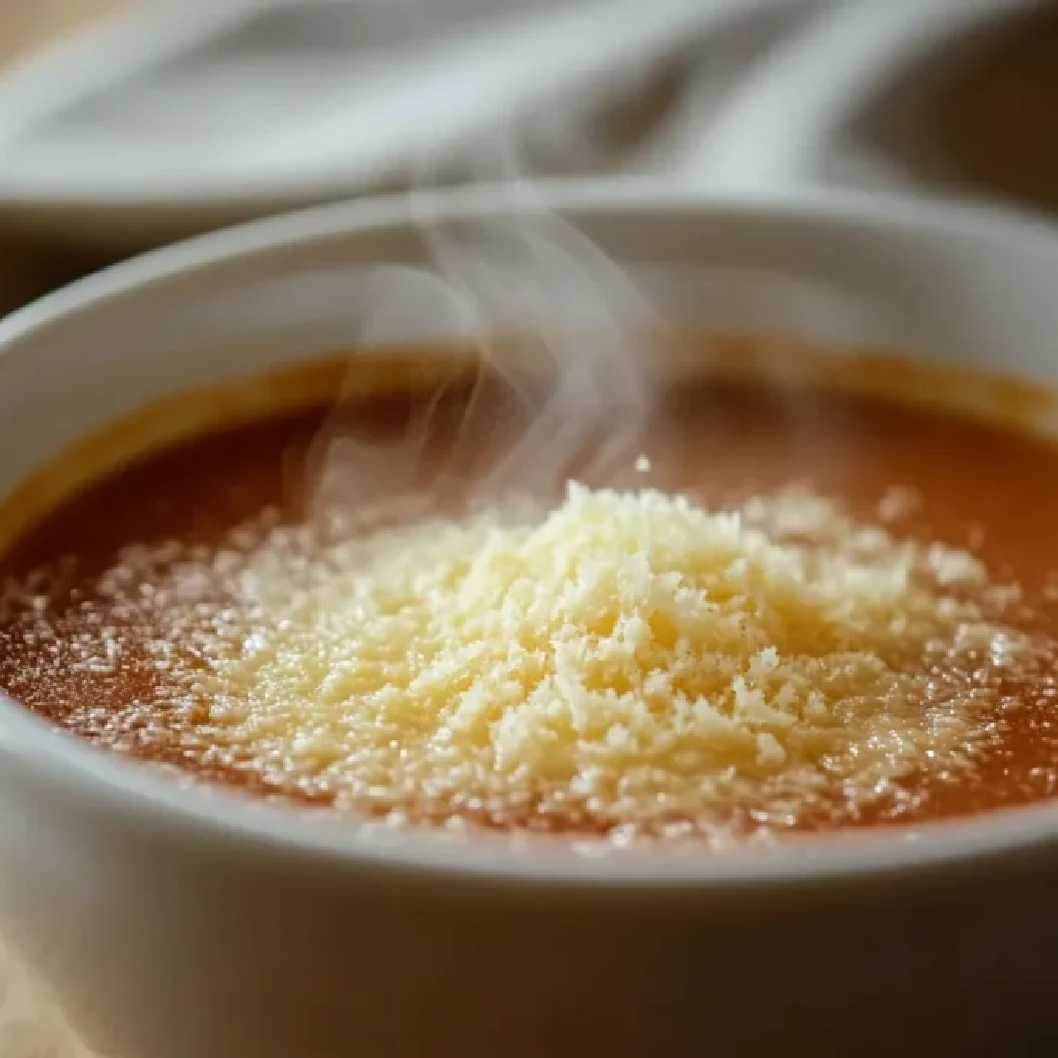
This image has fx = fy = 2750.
Compared with pixel column 786, row 807, pixel column 453, row 341 is farther from the lens by 89 millimeters.
Out of pixel column 914, row 259 and pixel column 889, row 631, closest to the camera is pixel column 889, row 631.
The range from the camera to the shredded parmesan seen at column 567, row 659 is 244 millimeters.
